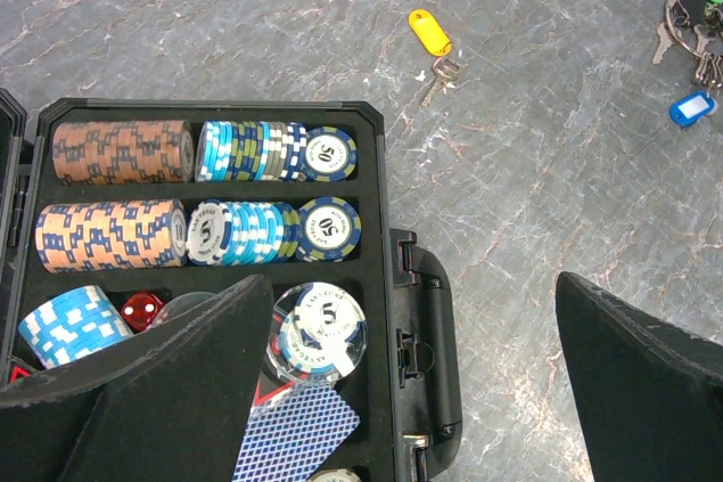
<question>How far off is the yellow-tagged key from whoever took this picture? No need to be exact. Don't use digits.</question>
<answer>forty-two centimetres</answer>
<question>Determine whether the yellow-tagged key is positioned to the right of the gripper in the frame. (Y/N)</question>
<answer>Y</answer>
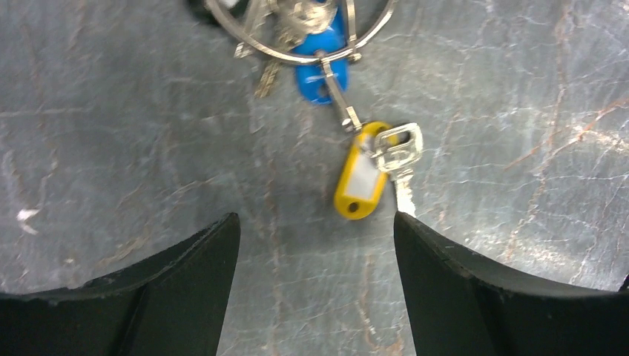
<question>How far off is the blue-tagged key at (328, 41) from whoever took this picture? No need to be exact. Don't use digits.</question>
<answer>thirteen centimetres</answer>
<question>Determine whether the yellow-tagged key at (363, 179) is positioned to the right of the gripper in the frame. (Y/N)</question>
<answer>Y</answer>
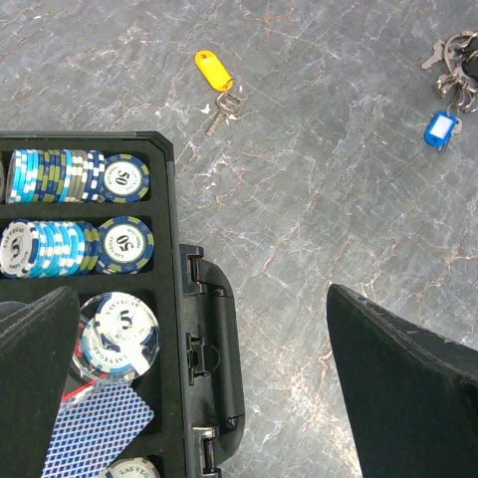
<question>How far off is the yellow-tagged key from whoever took this picture? No need to be exact. Don't use digits.</question>
<answer>forty-one centimetres</answer>
<question>Determine whether the yellow-tagged key is positioned to the right of the gripper in the frame. (Y/N)</question>
<answer>Y</answer>
